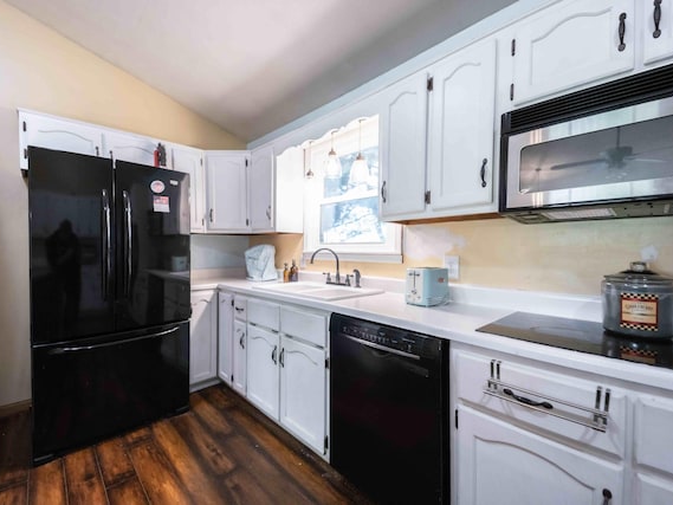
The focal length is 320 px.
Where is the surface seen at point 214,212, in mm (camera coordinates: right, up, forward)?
(-1133, 370, 2875)

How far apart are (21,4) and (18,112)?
0.77 m

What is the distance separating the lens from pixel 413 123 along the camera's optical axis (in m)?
1.70

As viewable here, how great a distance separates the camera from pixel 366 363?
4.85 ft

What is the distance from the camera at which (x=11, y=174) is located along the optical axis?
2.17 meters

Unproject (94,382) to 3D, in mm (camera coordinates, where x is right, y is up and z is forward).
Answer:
(-1452, -778, 1822)

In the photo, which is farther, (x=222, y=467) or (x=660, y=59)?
(x=222, y=467)

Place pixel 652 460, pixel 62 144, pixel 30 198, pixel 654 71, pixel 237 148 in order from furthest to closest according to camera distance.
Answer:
pixel 237 148, pixel 62 144, pixel 30 198, pixel 654 71, pixel 652 460

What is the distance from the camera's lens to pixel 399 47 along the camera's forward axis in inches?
74.8

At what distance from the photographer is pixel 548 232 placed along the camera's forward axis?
155cm

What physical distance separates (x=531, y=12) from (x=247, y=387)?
8.59ft

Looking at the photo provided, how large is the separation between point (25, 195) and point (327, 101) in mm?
2355

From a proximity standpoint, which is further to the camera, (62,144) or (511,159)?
(62,144)

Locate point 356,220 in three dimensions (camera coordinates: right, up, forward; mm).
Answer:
(154, 255, 2552)

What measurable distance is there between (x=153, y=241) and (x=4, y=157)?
131 centimetres

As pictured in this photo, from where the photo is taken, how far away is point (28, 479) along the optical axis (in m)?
1.57

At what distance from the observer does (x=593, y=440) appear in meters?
0.92

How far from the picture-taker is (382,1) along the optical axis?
163 centimetres

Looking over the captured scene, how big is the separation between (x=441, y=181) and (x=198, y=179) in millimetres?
2178

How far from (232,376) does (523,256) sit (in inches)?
85.9

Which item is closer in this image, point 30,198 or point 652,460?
point 652,460

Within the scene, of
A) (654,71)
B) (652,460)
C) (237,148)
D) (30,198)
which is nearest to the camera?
(652,460)

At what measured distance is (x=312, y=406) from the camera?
1.77 meters
